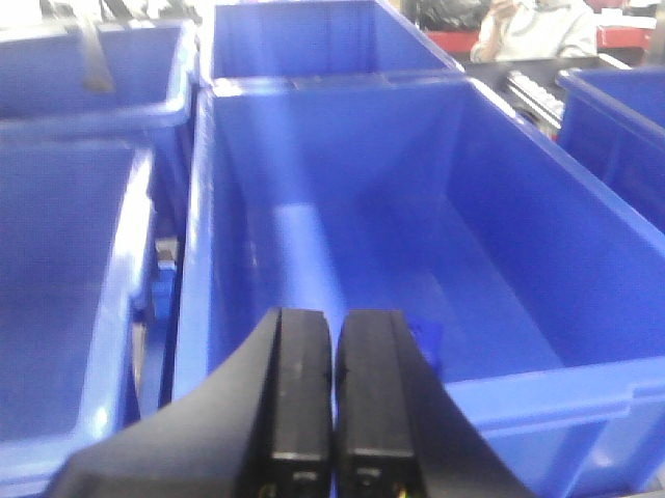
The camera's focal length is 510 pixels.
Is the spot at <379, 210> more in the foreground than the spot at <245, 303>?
no
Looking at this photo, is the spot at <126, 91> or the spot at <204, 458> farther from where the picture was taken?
the spot at <126, 91>
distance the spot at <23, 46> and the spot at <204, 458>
854 mm
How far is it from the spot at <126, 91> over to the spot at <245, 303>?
446 mm
